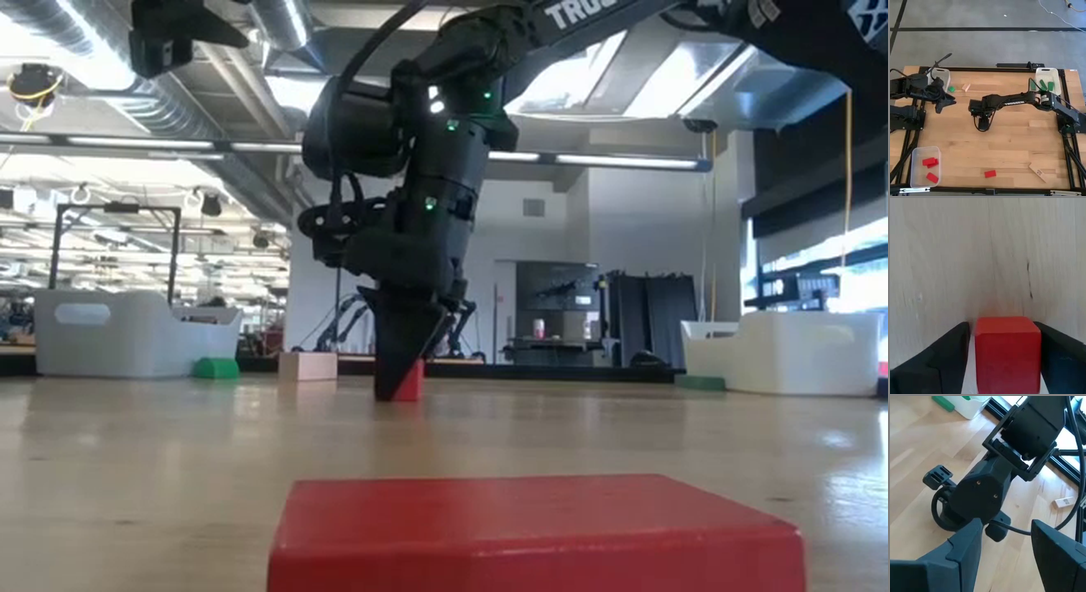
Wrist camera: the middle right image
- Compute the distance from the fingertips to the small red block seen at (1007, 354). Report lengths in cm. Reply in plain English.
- I'd put it at 3.2 cm.
